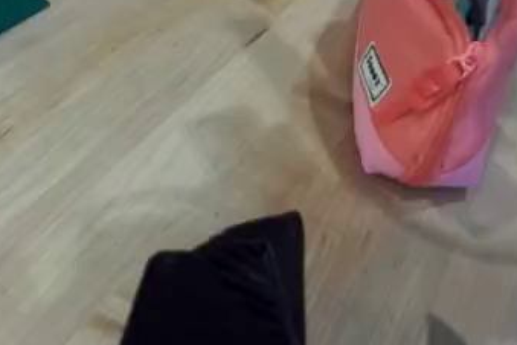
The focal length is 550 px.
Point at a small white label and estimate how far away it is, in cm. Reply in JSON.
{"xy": [375, 81], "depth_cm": 33.5}
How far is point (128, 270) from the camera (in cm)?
26.2
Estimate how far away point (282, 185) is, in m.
0.318
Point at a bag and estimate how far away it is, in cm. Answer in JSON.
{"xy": [439, 43], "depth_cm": 29.1}
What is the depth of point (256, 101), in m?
0.352
